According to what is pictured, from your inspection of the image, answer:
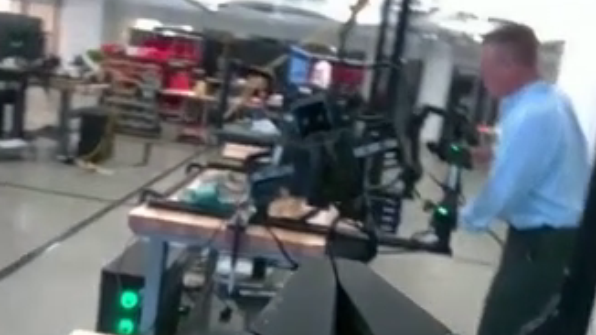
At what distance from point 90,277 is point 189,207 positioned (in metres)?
1.88

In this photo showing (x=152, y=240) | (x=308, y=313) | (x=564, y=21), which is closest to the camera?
(x=308, y=313)

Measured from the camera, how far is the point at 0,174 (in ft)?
17.72

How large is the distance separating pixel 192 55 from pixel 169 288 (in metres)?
3.94

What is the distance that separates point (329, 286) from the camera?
0.09m

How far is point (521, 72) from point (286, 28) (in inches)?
148.45

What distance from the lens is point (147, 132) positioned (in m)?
5.98

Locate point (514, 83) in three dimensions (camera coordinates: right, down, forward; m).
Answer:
(0.759, -0.293, 2.097)

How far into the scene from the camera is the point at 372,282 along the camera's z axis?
91mm

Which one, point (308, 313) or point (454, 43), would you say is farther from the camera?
point (454, 43)

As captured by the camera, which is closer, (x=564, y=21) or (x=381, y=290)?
(x=381, y=290)

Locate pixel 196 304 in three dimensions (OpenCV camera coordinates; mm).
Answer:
(-521, 704, 3008)

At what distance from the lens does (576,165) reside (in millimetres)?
1981

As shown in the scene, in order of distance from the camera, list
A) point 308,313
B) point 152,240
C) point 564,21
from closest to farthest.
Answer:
point 308,313
point 152,240
point 564,21

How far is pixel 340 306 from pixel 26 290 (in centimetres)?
370.0

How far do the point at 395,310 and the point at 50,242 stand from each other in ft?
14.95

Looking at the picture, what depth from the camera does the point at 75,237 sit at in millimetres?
4401

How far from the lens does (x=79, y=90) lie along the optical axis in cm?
588.2

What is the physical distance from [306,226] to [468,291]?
2609mm

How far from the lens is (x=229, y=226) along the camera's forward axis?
1.98 metres

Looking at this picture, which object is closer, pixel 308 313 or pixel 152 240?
pixel 308 313

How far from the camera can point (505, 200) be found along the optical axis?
1976 millimetres

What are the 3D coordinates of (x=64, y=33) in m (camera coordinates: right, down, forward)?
(-2.293, -1.308, 5.801)
